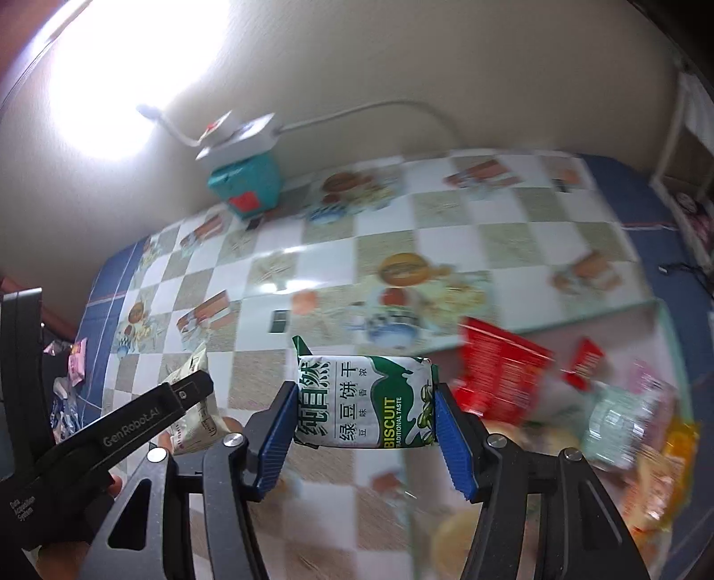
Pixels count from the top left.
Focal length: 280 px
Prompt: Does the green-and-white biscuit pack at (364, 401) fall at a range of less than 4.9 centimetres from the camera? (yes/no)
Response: No

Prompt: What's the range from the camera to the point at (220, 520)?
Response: 4.0 centimetres

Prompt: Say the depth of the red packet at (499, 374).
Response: 16.0 centimetres

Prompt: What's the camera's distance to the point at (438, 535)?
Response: 13.0 centimetres

